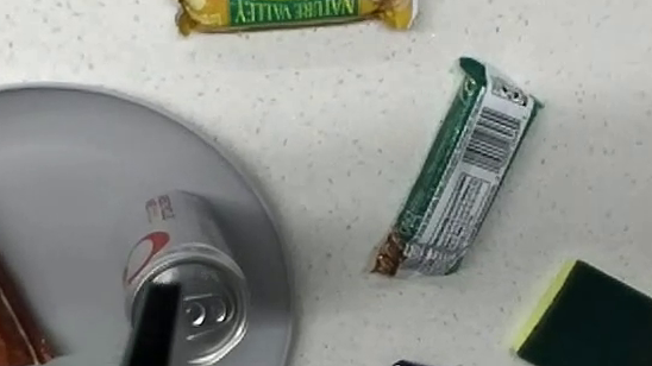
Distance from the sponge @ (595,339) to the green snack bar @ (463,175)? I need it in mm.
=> Roughly 151 millimeters.
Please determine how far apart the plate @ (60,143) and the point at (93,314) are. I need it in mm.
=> It comes to 100 millimeters.
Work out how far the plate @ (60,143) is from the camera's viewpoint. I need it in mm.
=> Depth: 453 millimeters.
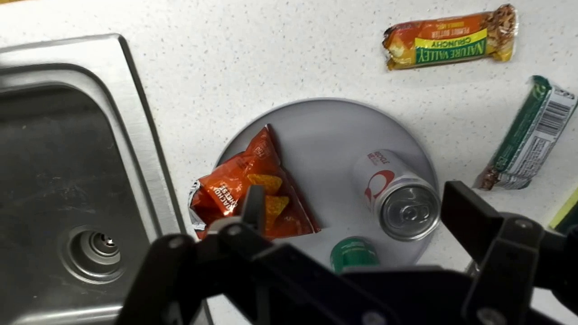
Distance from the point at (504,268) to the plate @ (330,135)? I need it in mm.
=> Roughly 283 millimeters.
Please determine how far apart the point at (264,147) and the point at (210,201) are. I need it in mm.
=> It comes to 78 millimeters.
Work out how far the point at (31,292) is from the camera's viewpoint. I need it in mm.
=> Depth: 579 millimeters.
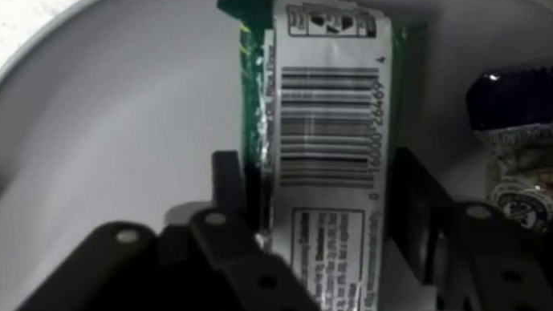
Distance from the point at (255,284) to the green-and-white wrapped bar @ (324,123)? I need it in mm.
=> Roughly 74 millimeters.
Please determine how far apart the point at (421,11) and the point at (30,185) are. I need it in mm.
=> It comes to 145 millimeters.
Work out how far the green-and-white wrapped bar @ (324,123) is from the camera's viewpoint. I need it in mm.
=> Depth: 163 millimeters.
